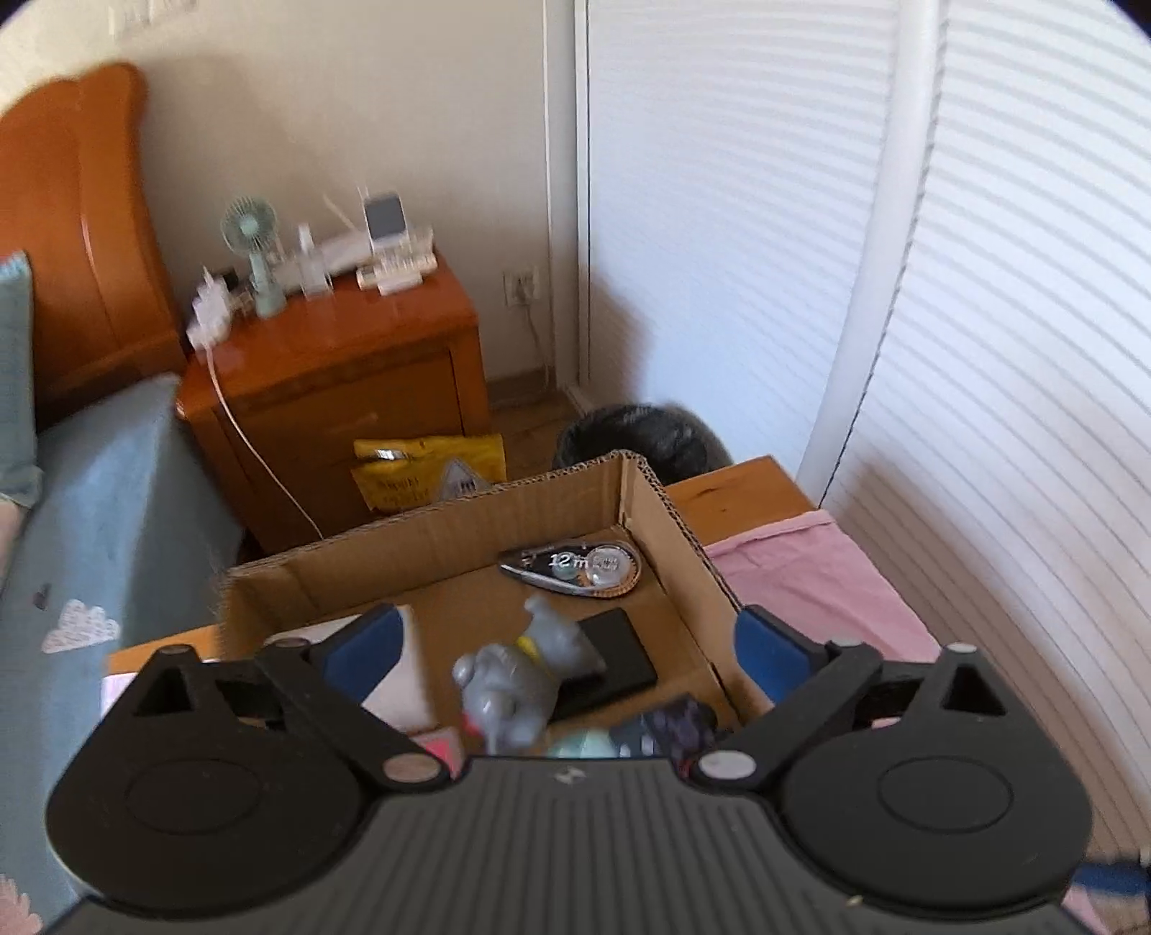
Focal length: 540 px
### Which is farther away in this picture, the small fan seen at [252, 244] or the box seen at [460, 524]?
The small fan.

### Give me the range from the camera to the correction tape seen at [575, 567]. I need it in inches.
12.3 in.

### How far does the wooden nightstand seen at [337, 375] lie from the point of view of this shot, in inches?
27.8 in.

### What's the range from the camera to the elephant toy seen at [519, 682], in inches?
8.8 in.

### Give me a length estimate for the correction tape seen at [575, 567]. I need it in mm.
84 mm.

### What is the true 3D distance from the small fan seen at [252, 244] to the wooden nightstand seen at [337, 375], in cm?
30.3 cm.

